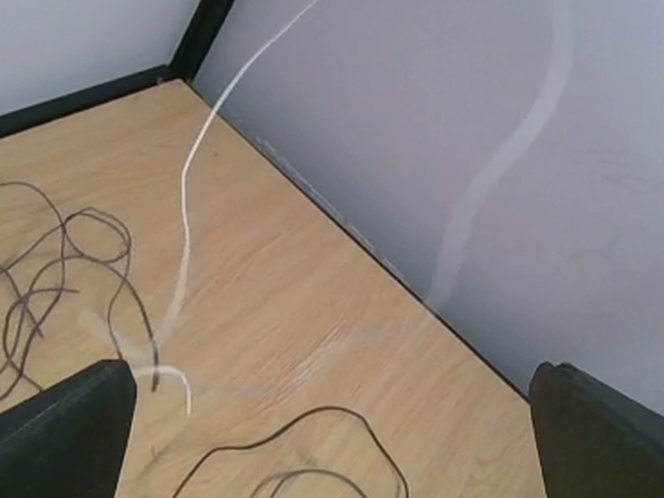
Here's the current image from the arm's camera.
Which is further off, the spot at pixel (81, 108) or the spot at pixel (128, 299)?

The spot at pixel (81, 108)

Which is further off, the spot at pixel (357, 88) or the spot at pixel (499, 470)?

The spot at pixel (357, 88)

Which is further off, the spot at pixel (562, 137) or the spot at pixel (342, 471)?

The spot at pixel (562, 137)

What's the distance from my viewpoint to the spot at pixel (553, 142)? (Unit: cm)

About 79.9 centimetres

